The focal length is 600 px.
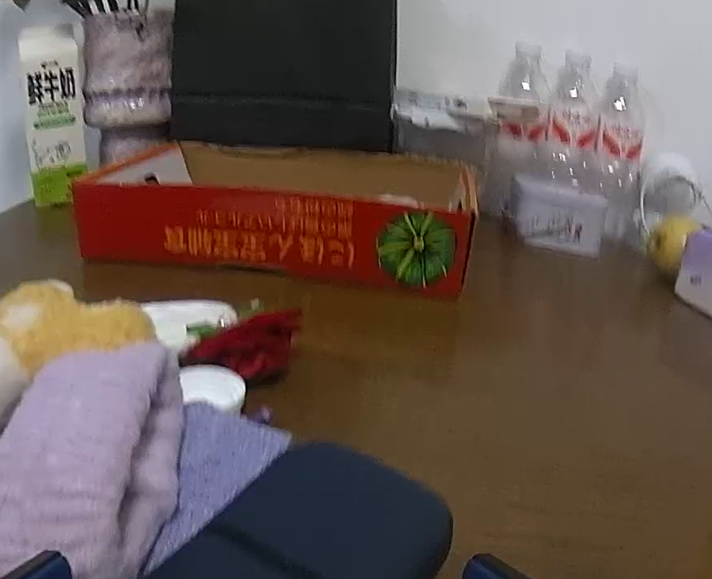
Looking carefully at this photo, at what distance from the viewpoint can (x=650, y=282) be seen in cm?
57.8

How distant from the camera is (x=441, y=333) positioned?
401 mm

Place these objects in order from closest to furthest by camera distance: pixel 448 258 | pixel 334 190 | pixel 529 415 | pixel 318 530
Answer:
pixel 318 530 < pixel 529 415 < pixel 448 258 < pixel 334 190

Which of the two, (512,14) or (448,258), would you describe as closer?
(448,258)

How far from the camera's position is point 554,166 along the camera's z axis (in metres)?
0.696

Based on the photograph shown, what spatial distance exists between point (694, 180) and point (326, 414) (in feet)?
1.953

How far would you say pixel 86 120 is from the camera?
680 mm

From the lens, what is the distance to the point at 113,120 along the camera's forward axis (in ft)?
2.187

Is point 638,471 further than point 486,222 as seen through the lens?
No

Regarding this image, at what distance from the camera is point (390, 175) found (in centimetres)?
65.3

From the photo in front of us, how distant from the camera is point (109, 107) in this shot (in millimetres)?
661

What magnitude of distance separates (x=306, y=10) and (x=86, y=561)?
1.998 ft

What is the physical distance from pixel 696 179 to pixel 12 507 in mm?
756

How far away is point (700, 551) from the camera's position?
0.734 ft

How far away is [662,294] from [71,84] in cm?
69.2

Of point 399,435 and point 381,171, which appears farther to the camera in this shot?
point 381,171

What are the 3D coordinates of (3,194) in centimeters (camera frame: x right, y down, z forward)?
(-56.3, -18.2, 85.9)

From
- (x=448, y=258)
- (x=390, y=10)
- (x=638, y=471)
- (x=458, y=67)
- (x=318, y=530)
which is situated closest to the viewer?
(x=318, y=530)

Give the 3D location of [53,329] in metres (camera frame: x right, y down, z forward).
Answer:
(-0.139, 0.014, 0.253)

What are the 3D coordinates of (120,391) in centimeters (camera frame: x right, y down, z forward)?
(-8.0, 3.3, 19.1)

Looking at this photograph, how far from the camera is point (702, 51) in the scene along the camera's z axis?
0.650 meters

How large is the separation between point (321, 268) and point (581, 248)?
0.332 metres

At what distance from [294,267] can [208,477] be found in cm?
26.8
